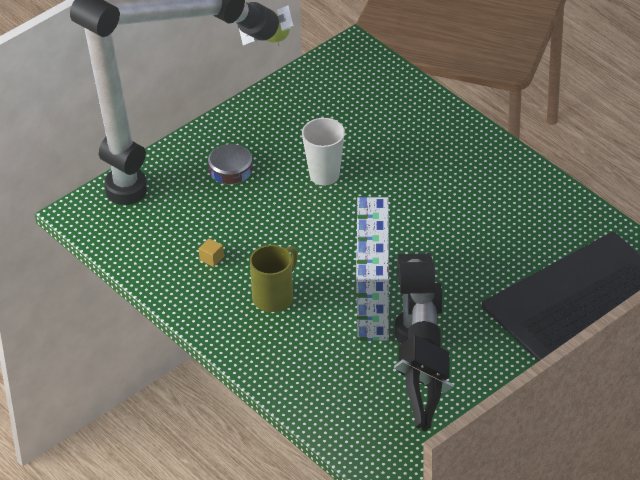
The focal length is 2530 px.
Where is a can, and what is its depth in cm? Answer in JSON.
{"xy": [230, 164], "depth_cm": 486.5}
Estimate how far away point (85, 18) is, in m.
4.50
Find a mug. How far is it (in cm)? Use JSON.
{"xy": [272, 277], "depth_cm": 457.0}
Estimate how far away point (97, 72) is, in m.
4.61
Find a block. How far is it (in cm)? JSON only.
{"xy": [211, 252], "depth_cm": 470.1}
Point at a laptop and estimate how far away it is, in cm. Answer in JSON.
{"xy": [567, 295], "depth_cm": 462.9}
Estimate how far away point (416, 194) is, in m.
4.84
